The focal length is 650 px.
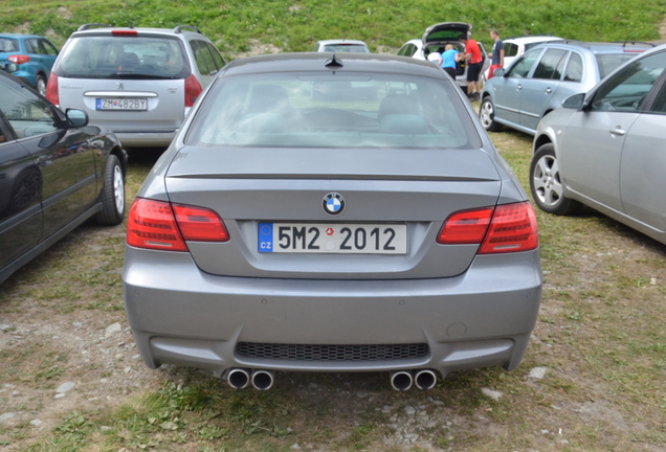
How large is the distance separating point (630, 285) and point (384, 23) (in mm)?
23347

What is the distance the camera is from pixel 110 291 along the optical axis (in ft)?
13.9

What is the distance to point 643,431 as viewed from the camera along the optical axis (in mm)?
2760

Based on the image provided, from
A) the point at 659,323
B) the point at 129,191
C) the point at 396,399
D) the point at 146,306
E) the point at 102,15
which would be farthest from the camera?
the point at 102,15

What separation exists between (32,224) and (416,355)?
112 inches

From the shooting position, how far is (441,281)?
2.47 meters

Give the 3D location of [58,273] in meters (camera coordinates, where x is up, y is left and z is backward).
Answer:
(-0.34, 1.94, -4.58)

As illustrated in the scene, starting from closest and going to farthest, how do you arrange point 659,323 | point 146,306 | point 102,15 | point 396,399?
point 146,306, point 396,399, point 659,323, point 102,15

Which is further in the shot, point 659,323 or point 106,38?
point 106,38

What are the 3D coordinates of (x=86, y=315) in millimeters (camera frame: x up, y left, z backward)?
(-536, 1476, -3887)

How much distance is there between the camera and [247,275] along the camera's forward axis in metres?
2.45

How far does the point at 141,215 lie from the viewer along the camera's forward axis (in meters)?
2.54

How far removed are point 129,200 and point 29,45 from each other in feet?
38.5

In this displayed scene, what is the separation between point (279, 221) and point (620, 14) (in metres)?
30.3

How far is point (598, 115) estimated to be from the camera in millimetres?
5305

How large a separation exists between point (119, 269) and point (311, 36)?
2158cm

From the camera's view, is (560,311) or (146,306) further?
(560,311)

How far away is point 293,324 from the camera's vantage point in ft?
7.96

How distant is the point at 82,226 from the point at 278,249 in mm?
3856

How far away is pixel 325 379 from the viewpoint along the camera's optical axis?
10.4 ft

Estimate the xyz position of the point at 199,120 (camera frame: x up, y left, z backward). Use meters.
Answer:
(0.50, 0.63, -3.09)

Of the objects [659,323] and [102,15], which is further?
[102,15]

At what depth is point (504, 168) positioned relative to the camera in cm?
273
